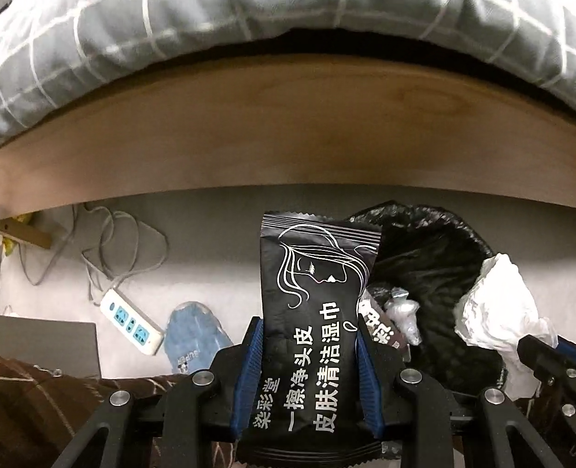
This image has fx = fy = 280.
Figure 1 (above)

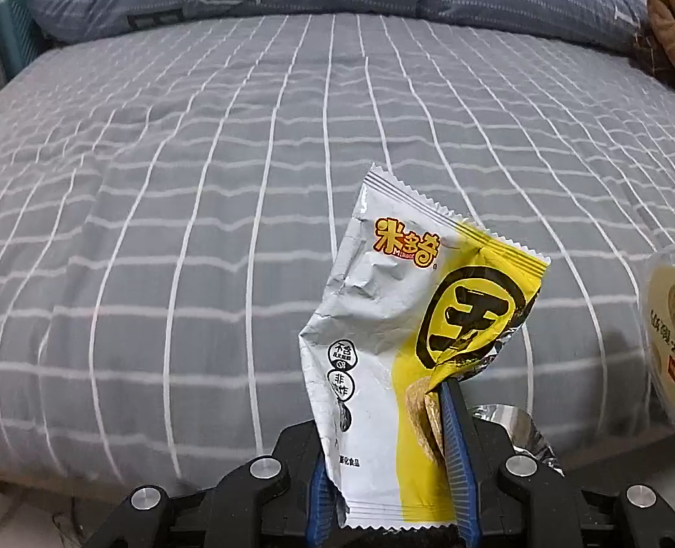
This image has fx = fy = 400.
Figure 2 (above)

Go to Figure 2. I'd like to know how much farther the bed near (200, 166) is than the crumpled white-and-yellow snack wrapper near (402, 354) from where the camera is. Around 18.1 cm deeper.
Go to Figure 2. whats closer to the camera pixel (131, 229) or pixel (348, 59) Pixel (131, 229) is the nearer one.
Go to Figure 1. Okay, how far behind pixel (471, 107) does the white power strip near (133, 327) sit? About 33.2 cm.
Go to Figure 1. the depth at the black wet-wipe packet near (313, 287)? 12.0 cm.
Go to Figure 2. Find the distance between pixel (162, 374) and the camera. 18.9 cm, roughly.
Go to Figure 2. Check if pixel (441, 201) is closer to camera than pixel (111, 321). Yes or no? No.
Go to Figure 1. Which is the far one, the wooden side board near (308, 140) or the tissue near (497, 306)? The wooden side board is the more distant one.
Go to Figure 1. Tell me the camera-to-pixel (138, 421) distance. It's roughly 5.8 cm from the lens.
